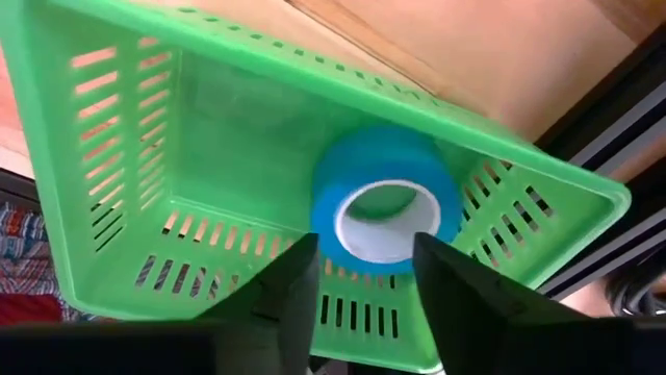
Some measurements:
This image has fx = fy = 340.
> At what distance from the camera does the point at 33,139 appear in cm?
8.1
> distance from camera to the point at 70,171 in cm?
9.2
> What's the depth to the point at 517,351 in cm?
5.5
